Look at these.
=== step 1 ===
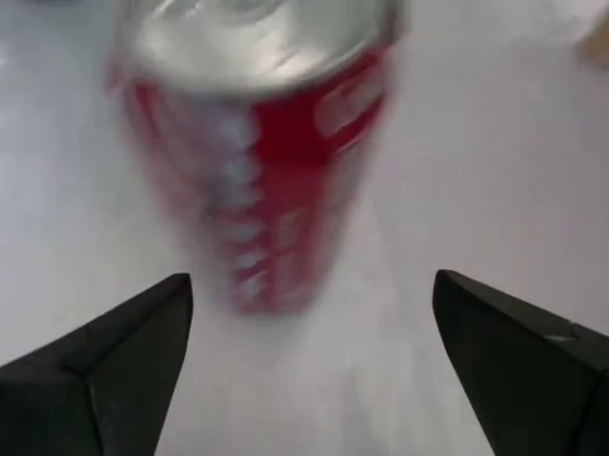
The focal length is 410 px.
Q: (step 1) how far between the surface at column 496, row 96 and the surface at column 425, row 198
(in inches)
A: 3.5 inches
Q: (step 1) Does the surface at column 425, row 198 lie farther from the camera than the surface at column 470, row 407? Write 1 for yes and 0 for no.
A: 1
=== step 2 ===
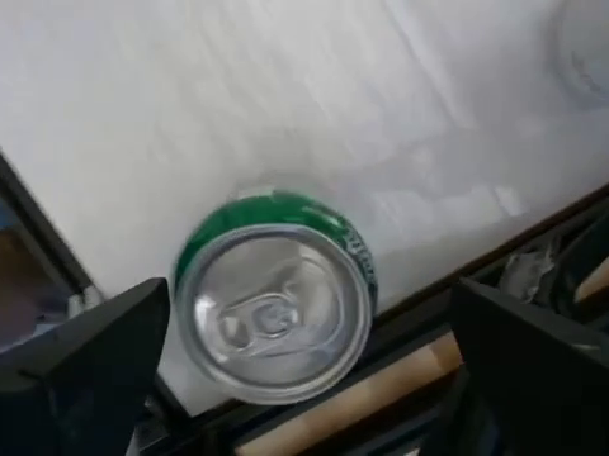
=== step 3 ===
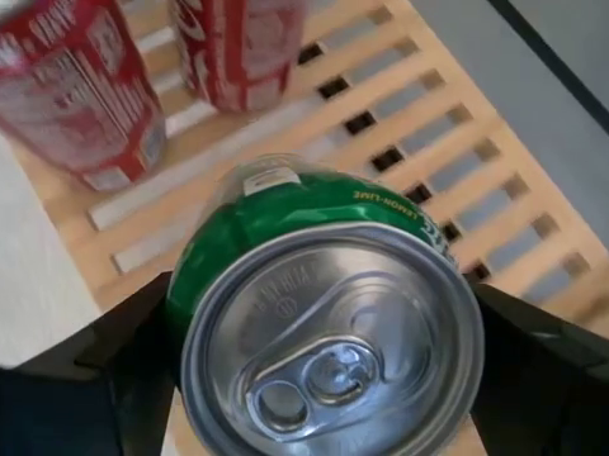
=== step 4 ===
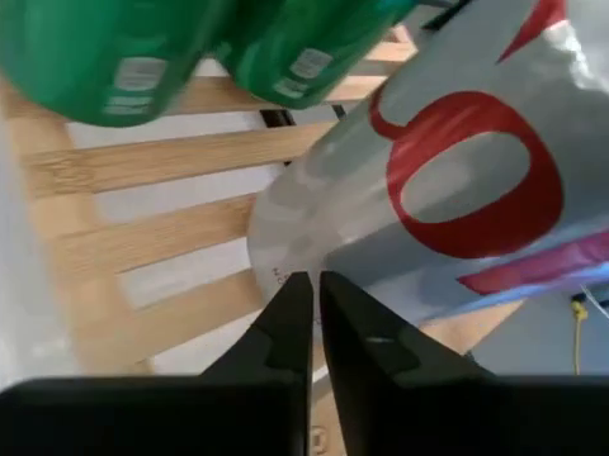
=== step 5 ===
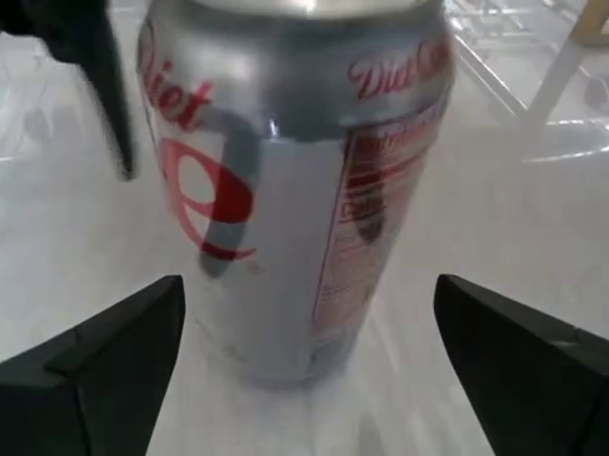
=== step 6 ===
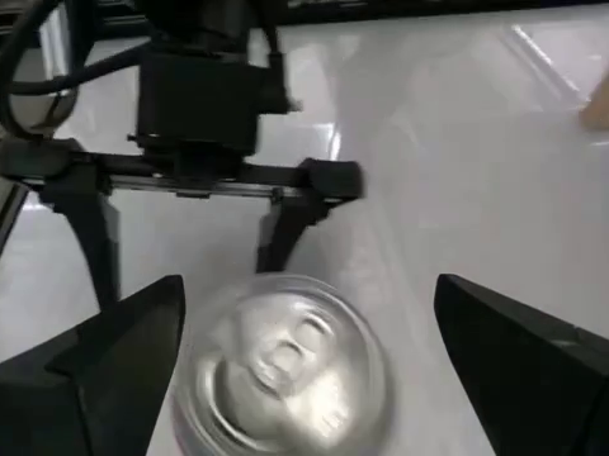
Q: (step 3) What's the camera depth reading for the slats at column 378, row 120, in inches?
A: 9.6 inches
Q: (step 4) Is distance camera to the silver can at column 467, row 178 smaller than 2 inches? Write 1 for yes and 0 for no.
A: 0
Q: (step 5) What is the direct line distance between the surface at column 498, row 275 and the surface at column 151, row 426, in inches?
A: 6.2 inches
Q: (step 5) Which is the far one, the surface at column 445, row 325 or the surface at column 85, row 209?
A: the surface at column 85, row 209
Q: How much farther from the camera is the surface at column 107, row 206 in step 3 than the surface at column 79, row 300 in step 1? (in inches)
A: 1.5 inches
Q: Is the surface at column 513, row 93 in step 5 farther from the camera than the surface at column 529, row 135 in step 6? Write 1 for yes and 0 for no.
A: 0
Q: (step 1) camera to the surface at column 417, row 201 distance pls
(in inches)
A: 8.1 inches
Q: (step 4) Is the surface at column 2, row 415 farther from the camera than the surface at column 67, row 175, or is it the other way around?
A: the surface at column 67, row 175
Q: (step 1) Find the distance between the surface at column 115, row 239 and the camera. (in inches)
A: 7.2 inches
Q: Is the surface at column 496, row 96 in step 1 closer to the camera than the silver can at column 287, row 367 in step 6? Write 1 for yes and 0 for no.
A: 0
